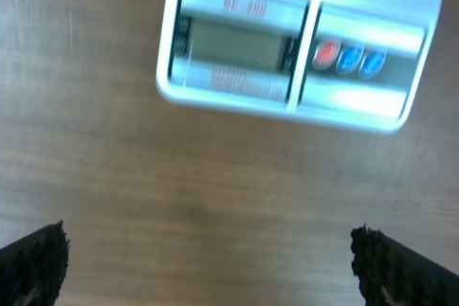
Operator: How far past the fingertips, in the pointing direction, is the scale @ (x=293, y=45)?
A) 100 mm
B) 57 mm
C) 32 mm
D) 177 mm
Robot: A)
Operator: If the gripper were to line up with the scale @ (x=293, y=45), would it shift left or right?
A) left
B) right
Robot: B)
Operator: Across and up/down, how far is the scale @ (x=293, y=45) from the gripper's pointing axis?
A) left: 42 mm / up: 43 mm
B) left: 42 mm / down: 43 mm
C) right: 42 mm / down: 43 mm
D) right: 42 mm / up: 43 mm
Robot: D)
